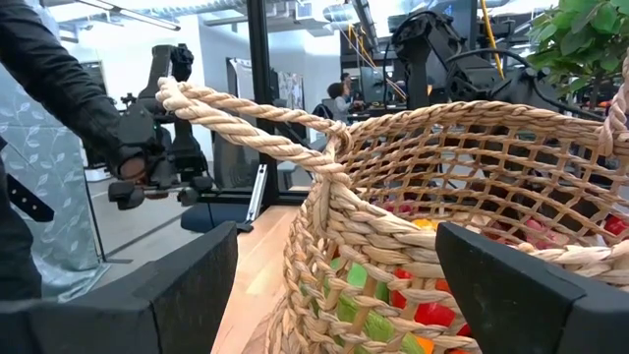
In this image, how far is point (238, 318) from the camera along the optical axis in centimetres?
40.0

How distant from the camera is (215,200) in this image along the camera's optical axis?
2.959ft

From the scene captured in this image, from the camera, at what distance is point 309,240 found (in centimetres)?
23.2

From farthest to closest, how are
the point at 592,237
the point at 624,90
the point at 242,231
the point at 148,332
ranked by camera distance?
the point at 242,231, the point at 592,237, the point at 624,90, the point at 148,332

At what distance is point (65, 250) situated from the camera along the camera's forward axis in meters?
2.061

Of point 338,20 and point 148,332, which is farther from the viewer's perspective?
point 338,20

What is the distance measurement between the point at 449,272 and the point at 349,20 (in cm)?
537.0

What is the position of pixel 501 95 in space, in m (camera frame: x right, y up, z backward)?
(0.269, 0.118, -0.449)

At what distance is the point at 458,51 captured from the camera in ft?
1.883

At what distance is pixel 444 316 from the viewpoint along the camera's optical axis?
0.512 feet

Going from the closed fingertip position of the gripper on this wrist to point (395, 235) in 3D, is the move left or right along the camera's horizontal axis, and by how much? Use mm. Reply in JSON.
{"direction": "right", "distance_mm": 30}

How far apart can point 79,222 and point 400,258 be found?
2.582 m

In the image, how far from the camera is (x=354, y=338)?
18.6cm

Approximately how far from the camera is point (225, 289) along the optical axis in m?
0.092

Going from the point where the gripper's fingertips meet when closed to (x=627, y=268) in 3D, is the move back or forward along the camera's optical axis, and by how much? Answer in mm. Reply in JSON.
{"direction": "forward", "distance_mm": 23}

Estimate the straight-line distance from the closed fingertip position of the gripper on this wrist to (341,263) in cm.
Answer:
8.3

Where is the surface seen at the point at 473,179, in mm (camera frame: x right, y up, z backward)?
(199, 0, -392)

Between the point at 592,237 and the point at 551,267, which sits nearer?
the point at 551,267

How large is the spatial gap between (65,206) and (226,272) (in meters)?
2.538

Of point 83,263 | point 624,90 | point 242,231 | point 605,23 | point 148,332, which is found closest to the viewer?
point 148,332

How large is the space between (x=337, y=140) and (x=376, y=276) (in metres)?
0.147

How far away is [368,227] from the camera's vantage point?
0.167m

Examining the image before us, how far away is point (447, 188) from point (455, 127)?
8.2 cm

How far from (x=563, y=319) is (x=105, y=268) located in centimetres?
268.2

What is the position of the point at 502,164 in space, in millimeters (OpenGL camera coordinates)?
(221, 17, -367)

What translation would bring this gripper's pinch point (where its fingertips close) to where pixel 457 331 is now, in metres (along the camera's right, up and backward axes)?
(0.059, -0.054, -0.041)

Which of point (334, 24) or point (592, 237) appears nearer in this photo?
point (592, 237)
